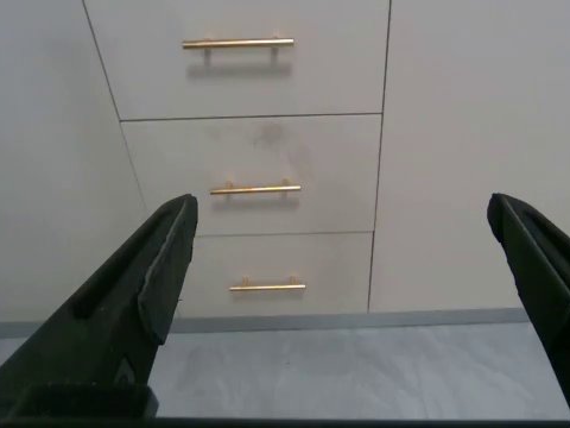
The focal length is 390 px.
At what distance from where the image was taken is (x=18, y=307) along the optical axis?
880 mm

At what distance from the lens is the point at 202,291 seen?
0.828 meters

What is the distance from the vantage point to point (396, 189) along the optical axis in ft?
2.159

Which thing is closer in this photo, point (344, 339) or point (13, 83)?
point (13, 83)

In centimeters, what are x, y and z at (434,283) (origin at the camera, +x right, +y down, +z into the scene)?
(31.5, 14.7, 79.5)

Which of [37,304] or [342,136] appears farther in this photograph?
[37,304]

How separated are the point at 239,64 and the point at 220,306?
1.709 feet

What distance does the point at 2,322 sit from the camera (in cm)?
91.8

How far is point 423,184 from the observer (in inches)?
25.59

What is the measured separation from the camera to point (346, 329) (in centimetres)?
89.9

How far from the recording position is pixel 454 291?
808 mm

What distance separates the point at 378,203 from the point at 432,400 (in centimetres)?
44.5

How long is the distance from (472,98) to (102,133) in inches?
21.95

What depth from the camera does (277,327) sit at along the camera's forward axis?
2.950 feet

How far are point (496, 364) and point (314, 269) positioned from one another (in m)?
0.465

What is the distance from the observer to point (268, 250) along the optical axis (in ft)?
2.454

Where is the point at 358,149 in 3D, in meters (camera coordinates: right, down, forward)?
(0.118, -0.103, 0.613)

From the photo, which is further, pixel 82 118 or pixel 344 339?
pixel 344 339

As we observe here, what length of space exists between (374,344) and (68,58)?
0.780 metres

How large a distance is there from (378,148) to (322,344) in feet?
1.607

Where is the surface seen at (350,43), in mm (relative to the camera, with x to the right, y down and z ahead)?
(90, -231, 519)
